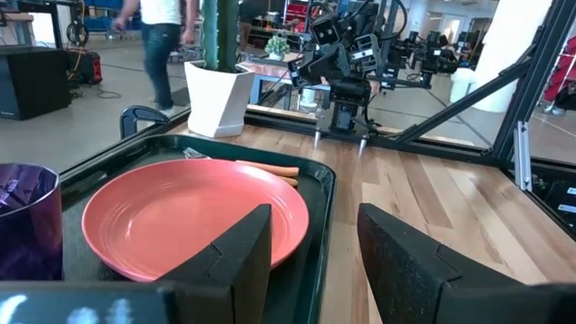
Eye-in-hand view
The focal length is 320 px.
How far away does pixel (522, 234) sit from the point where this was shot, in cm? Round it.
Around 46 centimeters
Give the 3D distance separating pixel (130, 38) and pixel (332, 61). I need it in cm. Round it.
Around 636 centimeters
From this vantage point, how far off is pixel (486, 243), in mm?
Around 431 millimeters
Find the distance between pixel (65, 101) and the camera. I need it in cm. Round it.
Around 307 centimeters
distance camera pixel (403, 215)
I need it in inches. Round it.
Around 19 inches
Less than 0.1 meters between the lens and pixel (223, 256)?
Yes
